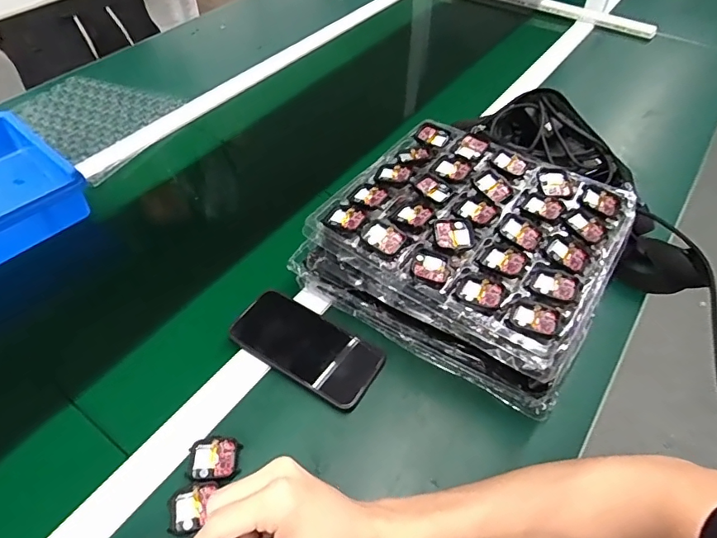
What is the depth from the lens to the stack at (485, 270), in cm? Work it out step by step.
Opposite edges: (304, 221), (578, 353)
Physical size parallel to the image plane ≈ 35.7 cm
Apparent size = sqrt((578 - 304)^2 + (353 - 221)^2) = 304 px
Focal length ≈ 480 px
Depth = focal length * physical size / apparent size = 480 * 35.7 / 304 = 56.4 cm
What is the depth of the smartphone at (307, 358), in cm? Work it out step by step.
Opposite edges: (245, 310), (369, 387)
Physical size parallel to the image plane ≈ 15.4 cm
Apparent size = sqrt((369 - 245)^2 + (387 - 310)^2) = 146 px
Depth = focal length * physical size / apparent size = 480 * 15.4 / 146 = 50.6 cm
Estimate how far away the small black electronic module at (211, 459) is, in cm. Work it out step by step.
Opposite edges: (189, 457), (238, 457)
Physical size parallel to the image plane ≈ 4.5 cm
Apparent size = 238 - 189 = 49 px
Depth = focal length * physical size / apparent size = 480 * 4.5 / 49 = 44.1 cm
